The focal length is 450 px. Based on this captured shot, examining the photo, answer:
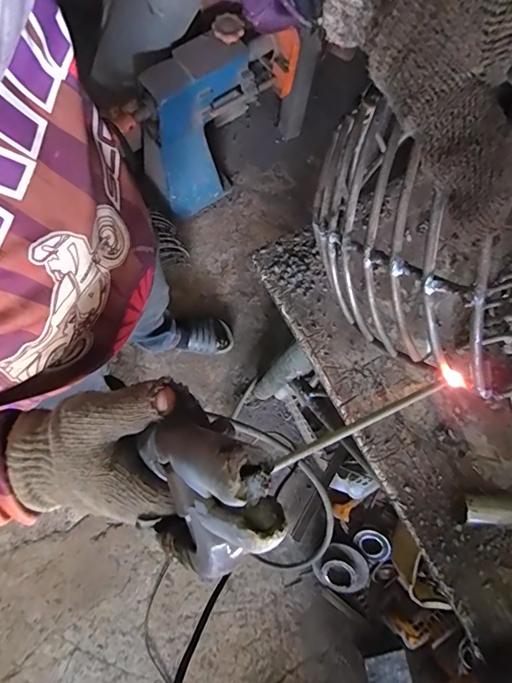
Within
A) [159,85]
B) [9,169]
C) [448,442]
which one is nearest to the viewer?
[9,169]

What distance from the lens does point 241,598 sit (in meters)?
1.119

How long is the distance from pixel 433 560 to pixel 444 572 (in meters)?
0.012

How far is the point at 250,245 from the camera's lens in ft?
4.427

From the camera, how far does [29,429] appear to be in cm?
28.9

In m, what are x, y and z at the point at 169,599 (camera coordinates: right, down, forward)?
(-0.215, 0.640, 1.120)

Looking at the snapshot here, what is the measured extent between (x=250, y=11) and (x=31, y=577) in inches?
50.18

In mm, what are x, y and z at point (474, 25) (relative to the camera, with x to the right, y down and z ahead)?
(75, -108, 155)

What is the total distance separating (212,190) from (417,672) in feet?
4.299

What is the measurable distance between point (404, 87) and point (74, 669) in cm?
133.1

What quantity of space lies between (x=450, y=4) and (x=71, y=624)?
4.357 feet

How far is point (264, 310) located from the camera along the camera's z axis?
4.245 ft

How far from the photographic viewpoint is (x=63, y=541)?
1.129 metres

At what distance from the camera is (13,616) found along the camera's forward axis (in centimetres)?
108.7

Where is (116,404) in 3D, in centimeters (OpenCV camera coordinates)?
(-7.9, 3.6, 25.6)

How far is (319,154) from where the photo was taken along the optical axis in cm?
138.7

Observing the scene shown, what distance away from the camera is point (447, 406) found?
14.35 inches

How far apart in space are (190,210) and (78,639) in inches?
44.90

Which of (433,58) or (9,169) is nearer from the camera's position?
(433,58)

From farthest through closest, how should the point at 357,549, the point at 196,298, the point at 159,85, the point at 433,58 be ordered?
the point at 196,298
the point at 357,549
the point at 159,85
the point at 433,58

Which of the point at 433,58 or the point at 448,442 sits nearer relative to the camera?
the point at 433,58

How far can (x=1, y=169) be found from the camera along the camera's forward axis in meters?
0.237

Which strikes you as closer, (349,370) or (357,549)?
(349,370)
